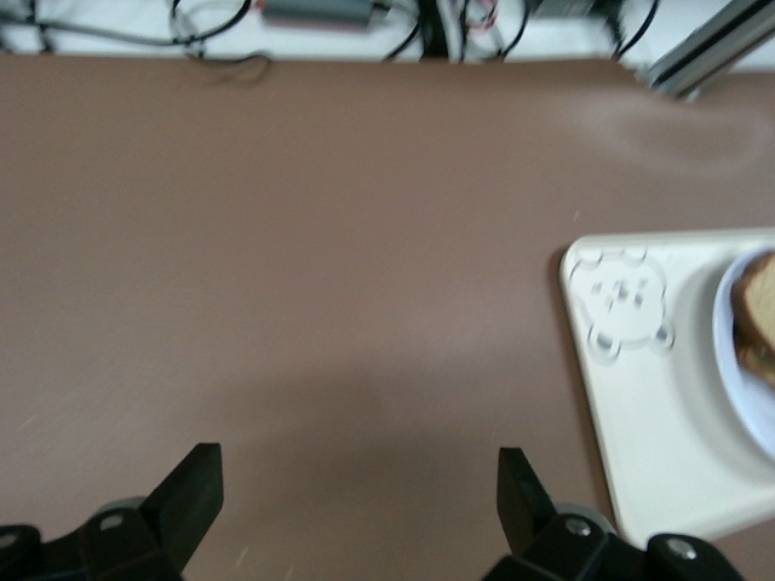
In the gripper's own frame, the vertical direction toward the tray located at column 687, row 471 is down.
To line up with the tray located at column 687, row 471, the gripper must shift right.
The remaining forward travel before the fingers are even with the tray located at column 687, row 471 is 240 mm.
